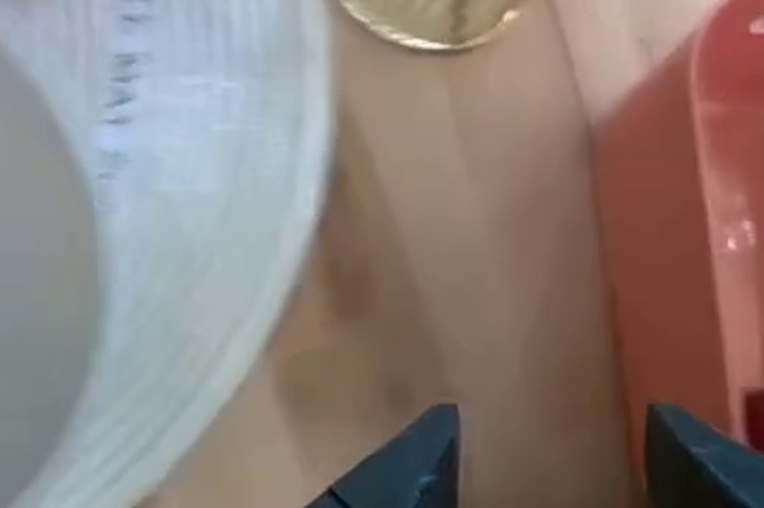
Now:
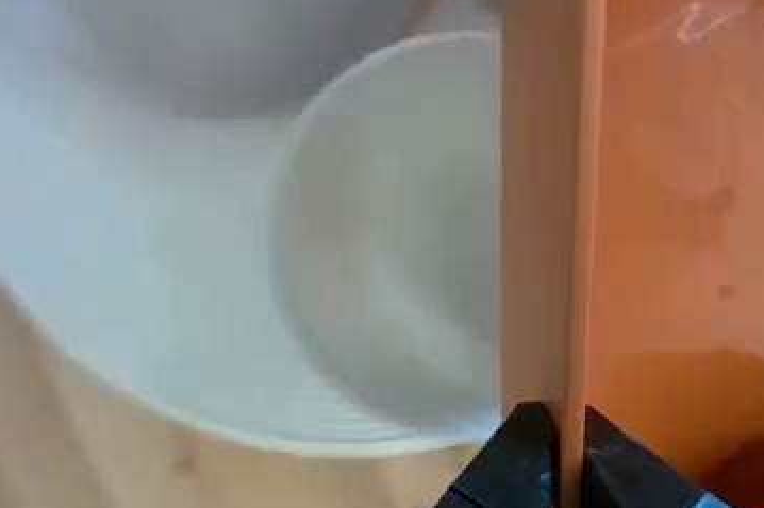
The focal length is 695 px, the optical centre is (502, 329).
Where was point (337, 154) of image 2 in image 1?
out of view
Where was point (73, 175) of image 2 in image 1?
out of view
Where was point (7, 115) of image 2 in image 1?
out of view
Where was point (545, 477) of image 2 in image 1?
on the gripper
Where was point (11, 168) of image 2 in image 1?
out of view
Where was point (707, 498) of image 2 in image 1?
on the gripper
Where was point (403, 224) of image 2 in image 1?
out of view
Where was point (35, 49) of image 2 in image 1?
out of view
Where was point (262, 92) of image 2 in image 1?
out of view
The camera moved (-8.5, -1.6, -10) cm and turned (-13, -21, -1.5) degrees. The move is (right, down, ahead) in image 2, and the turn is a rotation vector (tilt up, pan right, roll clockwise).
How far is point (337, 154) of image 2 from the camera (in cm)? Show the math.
Same point in image 1: out of view, so can't triangulate
Estimated depth ≈ 27.5 cm
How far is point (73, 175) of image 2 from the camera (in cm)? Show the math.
Same point in image 1: out of view, so can't triangulate
Estimated depth ≈ 31.0 cm
